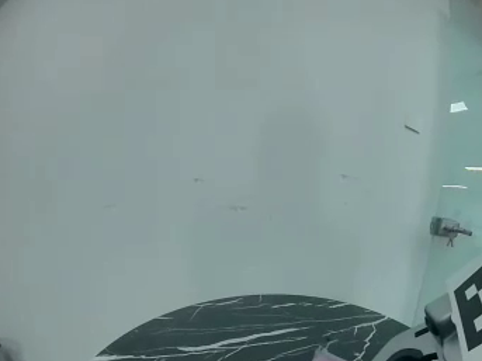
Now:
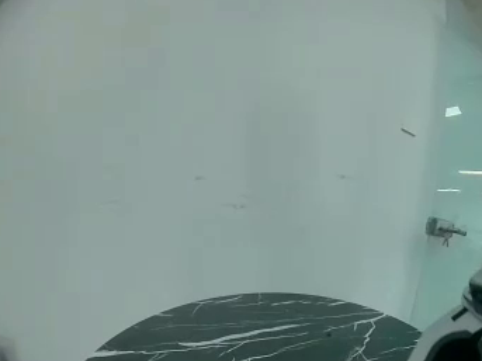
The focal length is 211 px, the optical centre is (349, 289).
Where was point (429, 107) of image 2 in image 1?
[433, 104]
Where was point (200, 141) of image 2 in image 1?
[198, 142]
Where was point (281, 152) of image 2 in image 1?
[281, 151]
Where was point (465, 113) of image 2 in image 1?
[471, 108]
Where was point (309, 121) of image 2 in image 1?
[309, 119]
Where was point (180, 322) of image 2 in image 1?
[180, 325]
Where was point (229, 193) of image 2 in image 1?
[229, 194]
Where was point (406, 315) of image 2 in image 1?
[409, 316]
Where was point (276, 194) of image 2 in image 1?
[276, 195]
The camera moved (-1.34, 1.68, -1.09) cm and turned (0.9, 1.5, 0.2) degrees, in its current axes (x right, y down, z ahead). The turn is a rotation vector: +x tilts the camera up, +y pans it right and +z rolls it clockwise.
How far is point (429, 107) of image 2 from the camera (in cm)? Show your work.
Match in image 1: (433, 104)
Lens distortion: too large to triangulate
Depth ~ 80.1 cm
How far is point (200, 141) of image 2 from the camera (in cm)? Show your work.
Match in image 1: (198, 142)
Lens distortion: too large to triangulate
Depth ~ 47.2 cm
